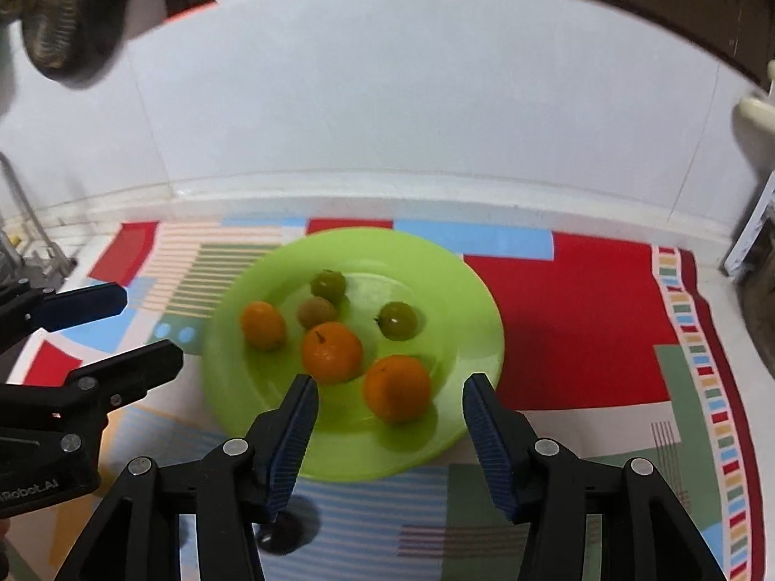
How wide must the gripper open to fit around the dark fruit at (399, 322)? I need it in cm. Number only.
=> 2.8
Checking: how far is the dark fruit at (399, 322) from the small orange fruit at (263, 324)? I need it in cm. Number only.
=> 9.4
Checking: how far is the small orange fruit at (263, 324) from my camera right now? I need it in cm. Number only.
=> 22.4
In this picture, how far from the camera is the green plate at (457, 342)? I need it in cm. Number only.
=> 23.1
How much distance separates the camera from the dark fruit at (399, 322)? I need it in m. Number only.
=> 0.230
